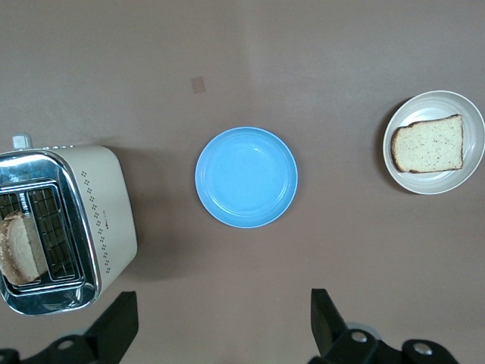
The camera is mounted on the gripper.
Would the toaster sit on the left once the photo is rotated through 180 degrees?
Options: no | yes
no
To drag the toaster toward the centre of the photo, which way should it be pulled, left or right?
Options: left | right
right
